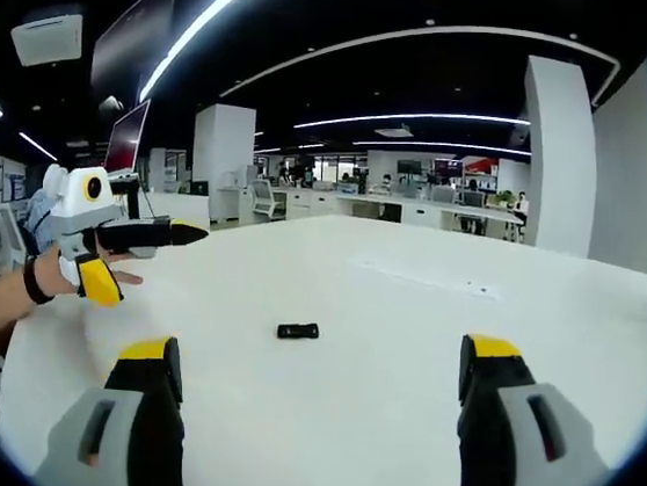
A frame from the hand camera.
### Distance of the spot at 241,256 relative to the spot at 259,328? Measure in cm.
Approximately 26.7 centimetres.

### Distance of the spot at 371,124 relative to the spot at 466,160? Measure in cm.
Approximately 222.6 centimetres.

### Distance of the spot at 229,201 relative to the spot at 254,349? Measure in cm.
Approximately 488.0 centimetres.

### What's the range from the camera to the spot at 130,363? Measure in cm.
Approximately 6.3 centimetres.

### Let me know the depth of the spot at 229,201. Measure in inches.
Approximately 182.4 inches.

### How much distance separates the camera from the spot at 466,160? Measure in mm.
Approximately 4443 millimetres.

